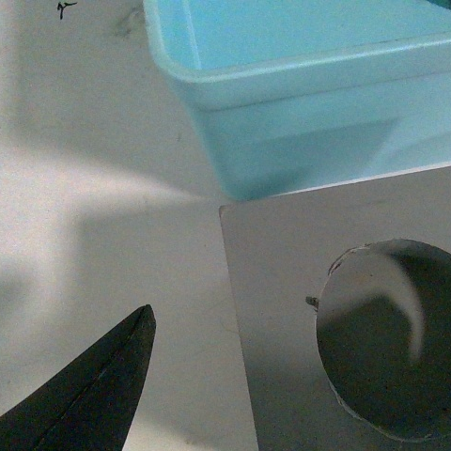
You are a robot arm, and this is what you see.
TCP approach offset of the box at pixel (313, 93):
40mm
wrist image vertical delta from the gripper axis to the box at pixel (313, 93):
49mm up
